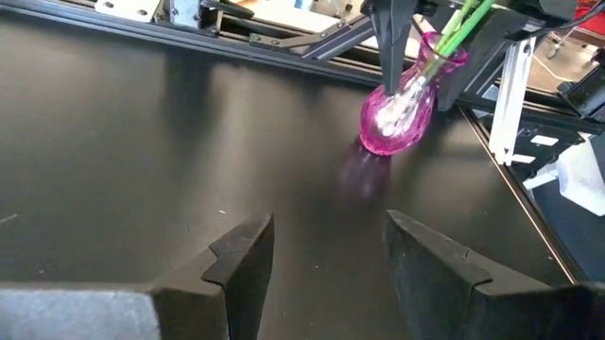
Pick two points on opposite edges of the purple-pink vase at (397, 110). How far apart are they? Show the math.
True span ≈ 9.7 cm
Edges: (371, 151), (436, 54)
Apparent span = √((436 − 371)² + (151 − 54)²) = 117 px
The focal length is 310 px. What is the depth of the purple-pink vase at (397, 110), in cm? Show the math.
Distance from the camera = focal length × true span / apparent span = 310 × 9.7 / 117 = 25.7 cm
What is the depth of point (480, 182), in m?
0.32
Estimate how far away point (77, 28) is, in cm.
29.4
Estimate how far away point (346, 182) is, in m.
0.26
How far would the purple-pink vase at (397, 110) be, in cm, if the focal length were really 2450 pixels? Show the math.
Distance from the camera = focal length × true span / apparent span = 2450 × 9.7 / 117 = 203.1 cm
